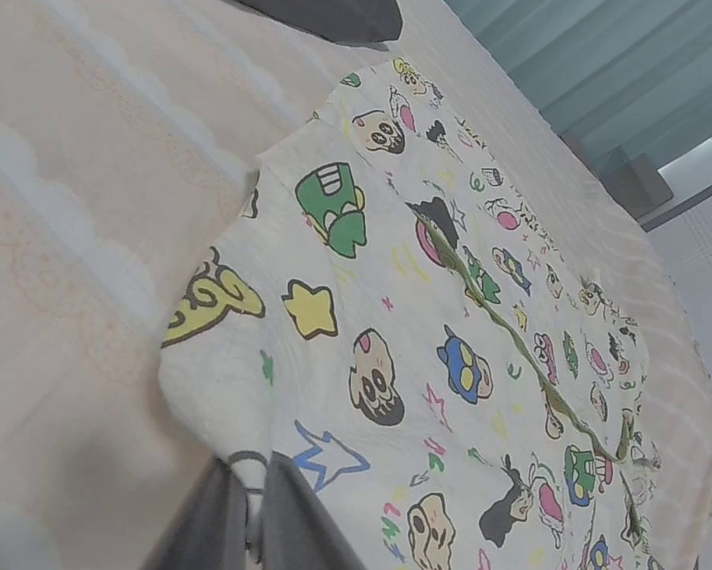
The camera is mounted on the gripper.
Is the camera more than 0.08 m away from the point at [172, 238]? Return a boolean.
True
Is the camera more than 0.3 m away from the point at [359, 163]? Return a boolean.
False
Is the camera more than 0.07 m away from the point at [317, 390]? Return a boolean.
True
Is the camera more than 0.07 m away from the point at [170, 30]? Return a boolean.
True
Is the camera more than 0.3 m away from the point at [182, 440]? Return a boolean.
False
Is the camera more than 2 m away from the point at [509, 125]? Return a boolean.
False
